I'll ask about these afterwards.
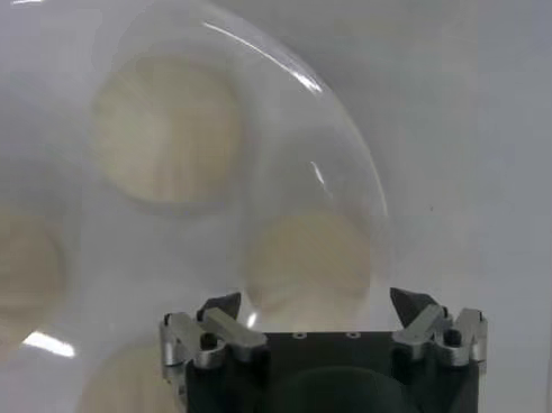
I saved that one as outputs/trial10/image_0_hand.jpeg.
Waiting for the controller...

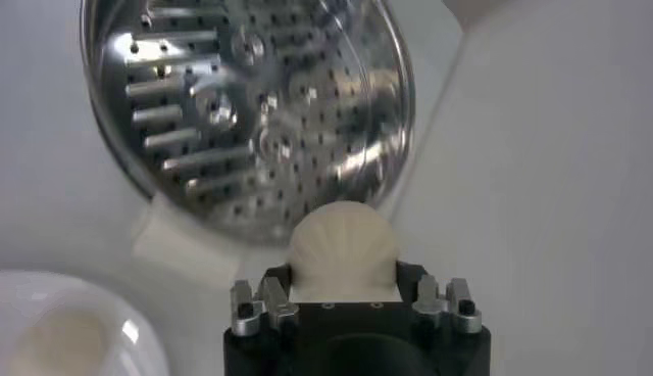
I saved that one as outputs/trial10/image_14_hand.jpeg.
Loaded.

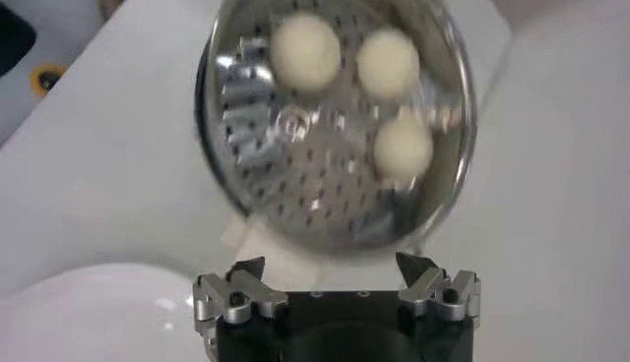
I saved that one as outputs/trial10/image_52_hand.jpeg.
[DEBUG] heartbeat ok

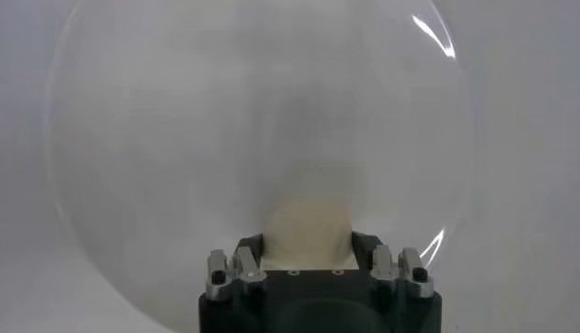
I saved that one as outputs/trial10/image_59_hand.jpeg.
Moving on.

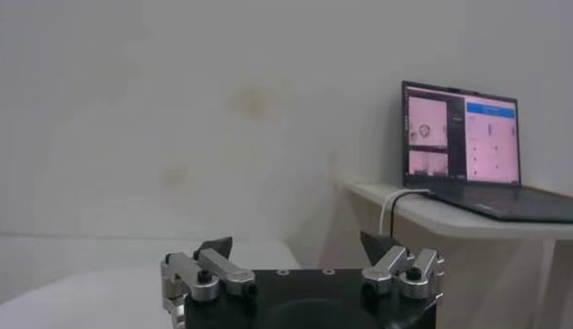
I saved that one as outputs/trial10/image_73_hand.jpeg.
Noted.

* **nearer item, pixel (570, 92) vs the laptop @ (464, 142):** the laptop @ (464, 142)
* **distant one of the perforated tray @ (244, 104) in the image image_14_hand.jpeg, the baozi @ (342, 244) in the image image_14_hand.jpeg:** the perforated tray
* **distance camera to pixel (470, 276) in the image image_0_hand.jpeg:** 296 mm
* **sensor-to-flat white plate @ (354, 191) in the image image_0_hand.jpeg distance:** 241 mm
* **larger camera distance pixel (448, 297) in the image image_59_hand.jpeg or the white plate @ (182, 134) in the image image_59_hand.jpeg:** pixel (448, 297) in the image image_59_hand.jpeg
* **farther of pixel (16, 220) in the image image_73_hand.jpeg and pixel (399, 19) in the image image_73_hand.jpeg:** pixel (399, 19) in the image image_73_hand.jpeg
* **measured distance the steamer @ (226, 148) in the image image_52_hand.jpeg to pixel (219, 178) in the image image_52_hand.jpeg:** 32 mm
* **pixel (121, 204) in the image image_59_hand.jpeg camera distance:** 207 mm
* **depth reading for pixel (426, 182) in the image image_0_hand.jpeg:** 281 mm
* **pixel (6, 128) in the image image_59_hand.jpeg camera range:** 194 mm
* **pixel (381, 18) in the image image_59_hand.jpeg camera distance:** 244 mm
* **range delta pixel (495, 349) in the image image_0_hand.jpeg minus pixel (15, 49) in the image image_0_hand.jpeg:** 116 mm
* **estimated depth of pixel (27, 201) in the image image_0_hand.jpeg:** 201 mm
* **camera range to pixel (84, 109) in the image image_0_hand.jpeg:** 207 mm
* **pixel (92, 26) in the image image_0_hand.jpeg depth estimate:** 198 mm
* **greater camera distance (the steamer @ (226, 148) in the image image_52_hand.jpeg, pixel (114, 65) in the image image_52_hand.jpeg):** pixel (114, 65) in the image image_52_hand.jpeg
